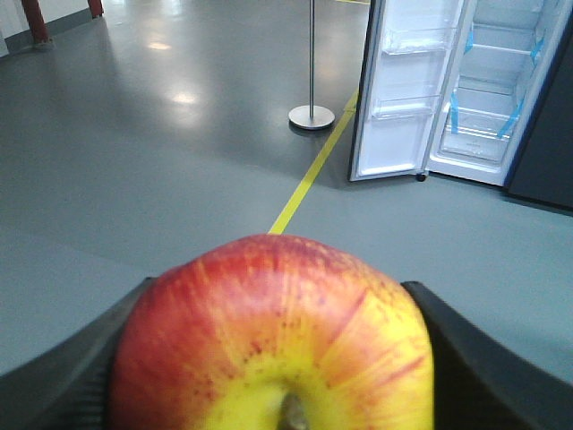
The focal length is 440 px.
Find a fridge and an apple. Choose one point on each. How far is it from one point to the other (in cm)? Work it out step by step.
Fridge: at (457, 69), depth ~ 187.0 cm
Apple: at (275, 331), depth ~ 8.4 cm
Offset across the image ~ 92.9 cm
Depth offset = 187.0 - 8.4 = 178.6 cm
Distance = sqrt(offset across the image**2 + depth offset**2) = sqrt(92.9**2 + 178.6**2) = 201.3 cm
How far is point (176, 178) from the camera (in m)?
2.159
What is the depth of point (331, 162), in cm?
229.1
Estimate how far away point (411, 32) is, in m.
1.675
